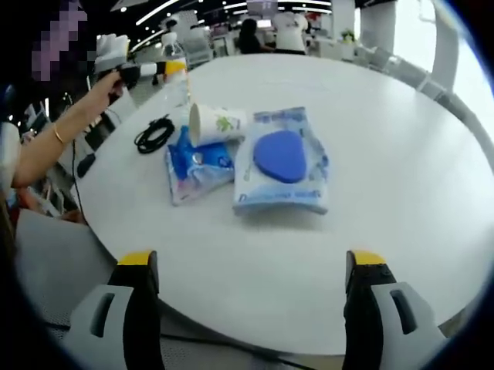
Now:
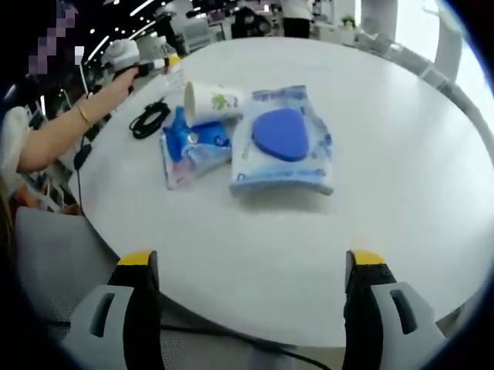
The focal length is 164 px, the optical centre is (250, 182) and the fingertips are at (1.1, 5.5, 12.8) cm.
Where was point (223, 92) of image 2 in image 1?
[227, 114]
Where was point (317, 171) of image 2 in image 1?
[313, 192]
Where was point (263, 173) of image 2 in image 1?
[263, 194]
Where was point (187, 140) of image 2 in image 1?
[192, 160]
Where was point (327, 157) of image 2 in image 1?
[323, 179]
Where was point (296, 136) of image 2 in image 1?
[294, 158]
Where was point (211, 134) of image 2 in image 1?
[214, 155]
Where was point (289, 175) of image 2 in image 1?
[287, 197]
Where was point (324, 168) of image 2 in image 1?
[320, 189]
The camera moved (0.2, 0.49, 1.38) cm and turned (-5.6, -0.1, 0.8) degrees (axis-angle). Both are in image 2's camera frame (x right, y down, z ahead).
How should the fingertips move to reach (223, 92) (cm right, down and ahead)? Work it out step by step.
Same point in image 1: (227, 114)
Lens distortion: too large to triangulate
Estimated depth ≈ 20.6 cm
Right of the camera ≈ -3.8 cm
Down from the camera ≈ -12.9 cm
From the fingertips = (right, down, depth) - fingertips = (-3.8, -12.9, 20.6) - (1.1, 5.5, 12.8) = (-4.9, -18.4, 7.8) cm
Between the fingers? no
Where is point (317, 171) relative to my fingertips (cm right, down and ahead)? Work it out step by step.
Same point in image 1: (313, 192)
Lens distortion: small
With the camera's turn undone = (313, 192) rotated by (5.6, 0.1, -0.8) degrees = (313, 175)
Disparity in x = 313 - 317 = -4 px, too small to triangulate
Estimated depth ≈ 15.3 cm
Right of the camera ≈ 6.7 cm
Down from the camera ≈ -1.1 cm
From the fingertips = (right, down, depth) - fingertips = (6.7, -1.1, 15.3) - (1.1, 5.5, 12.8) = (5.6, -6.6, 2.5) cm
Between the fingers? no
